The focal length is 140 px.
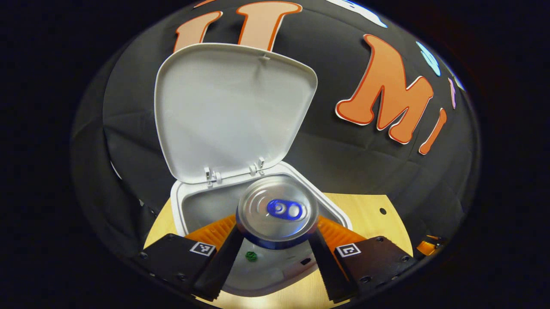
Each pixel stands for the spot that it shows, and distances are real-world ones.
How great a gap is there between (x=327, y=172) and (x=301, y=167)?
4.27 inches

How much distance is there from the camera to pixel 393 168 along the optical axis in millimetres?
456

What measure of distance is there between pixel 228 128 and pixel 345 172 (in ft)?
1.542

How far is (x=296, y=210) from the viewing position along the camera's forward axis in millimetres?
99

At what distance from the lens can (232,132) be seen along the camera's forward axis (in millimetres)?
178

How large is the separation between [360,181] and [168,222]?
0.794 metres

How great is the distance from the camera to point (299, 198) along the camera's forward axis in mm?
105

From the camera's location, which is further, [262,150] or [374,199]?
[374,199]

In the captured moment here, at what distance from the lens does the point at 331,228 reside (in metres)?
0.102

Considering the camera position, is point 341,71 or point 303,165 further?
point 303,165

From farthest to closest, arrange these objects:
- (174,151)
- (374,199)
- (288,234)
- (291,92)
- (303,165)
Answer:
(374,199) → (303,165) → (291,92) → (174,151) → (288,234)

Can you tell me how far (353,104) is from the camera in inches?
11.08

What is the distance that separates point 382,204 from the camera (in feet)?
1.945

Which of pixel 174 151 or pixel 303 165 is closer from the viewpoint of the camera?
pixel 174 151

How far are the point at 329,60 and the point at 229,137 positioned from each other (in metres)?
0.281

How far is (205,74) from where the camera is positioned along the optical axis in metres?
0.100

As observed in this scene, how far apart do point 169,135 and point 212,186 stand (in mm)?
111

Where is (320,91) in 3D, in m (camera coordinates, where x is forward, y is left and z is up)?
(0.269, -0.103, 0.174)

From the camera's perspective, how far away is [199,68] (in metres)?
0.091

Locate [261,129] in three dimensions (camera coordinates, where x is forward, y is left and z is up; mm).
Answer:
(206, 21, 49)

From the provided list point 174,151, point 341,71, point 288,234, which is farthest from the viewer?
point 341,71

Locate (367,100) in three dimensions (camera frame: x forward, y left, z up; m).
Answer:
(0.267, -0.234, 0.168)

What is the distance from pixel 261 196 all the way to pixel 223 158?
12.0 centimetres
